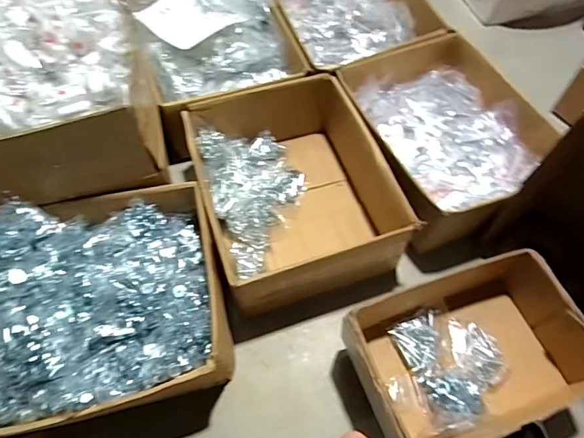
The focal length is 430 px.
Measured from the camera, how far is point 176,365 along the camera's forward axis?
1.571ft

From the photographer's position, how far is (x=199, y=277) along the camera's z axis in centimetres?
57.5

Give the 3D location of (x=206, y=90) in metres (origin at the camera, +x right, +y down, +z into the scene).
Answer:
(-0.159, -0.239, 0.792)

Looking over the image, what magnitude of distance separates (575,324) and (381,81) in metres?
0.49

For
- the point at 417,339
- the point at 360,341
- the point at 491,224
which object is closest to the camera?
the point at 360,341

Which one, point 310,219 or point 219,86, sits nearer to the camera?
point 310,219

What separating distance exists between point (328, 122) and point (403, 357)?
0.42 metres

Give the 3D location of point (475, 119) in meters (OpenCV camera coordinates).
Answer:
(0.314, -0.169, 0.732)

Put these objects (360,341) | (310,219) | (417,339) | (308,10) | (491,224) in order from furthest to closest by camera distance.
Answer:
(308,10) → (310,219) → (491,224) → (417,339) → (360,341)

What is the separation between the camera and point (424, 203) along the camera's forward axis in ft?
1.90

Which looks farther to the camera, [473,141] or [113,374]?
[473,141]

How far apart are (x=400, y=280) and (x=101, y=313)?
1.371ft

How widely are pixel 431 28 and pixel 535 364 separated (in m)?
0.61

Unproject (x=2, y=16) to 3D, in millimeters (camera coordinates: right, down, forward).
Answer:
(-376, -263, 553)

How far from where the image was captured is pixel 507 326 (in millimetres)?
571

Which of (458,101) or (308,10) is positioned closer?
(458,101)

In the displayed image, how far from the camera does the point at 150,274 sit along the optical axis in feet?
1.73

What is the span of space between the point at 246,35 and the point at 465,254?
542 millimetres

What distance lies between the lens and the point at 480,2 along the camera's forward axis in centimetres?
102.2

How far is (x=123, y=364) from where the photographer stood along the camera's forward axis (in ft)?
1.62

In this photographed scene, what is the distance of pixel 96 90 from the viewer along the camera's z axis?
51.3 cm

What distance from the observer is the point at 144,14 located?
0.77 meters

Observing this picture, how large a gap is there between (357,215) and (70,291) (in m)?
0.43
